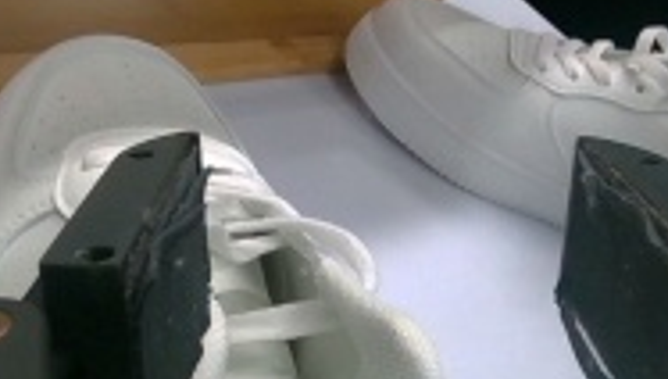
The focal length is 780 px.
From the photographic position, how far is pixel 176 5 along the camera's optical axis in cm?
40.8

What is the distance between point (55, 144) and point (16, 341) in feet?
0.515

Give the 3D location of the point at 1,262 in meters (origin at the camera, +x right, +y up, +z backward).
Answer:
(-0.081, -0.018, -0.189)

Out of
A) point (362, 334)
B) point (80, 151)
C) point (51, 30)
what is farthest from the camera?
point (51, 30)

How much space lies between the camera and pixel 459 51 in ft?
1.276

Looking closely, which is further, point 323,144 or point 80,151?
point 323,144

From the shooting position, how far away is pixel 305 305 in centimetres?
18.0

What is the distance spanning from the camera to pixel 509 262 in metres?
0.382

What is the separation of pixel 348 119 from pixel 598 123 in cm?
12.5

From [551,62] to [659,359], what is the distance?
318 millimetres

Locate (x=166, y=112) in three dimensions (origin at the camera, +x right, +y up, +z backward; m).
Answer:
(-0.053, 0.024, -0.247)

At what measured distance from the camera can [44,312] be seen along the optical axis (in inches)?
3.02

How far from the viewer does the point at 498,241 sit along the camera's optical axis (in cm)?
39.1

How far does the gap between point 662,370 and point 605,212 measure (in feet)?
0.075

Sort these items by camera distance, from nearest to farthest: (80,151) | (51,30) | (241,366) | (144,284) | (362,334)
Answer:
1. (144,284)
2. (362,334)
3. (241,366)
4. (80,151)
5. (51,30)

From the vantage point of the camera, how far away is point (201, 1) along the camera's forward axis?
42.2 cm

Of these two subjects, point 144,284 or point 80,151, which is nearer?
point 144,284

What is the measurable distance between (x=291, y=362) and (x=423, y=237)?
0.182 m

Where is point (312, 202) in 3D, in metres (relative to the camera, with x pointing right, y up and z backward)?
(-0.010, -0.006, -0.349)

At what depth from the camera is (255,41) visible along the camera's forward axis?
41.0 centimetres

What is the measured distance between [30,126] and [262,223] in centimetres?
8.5

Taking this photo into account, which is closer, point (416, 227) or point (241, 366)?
point (241, 366)

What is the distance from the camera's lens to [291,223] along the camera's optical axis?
18.2cm
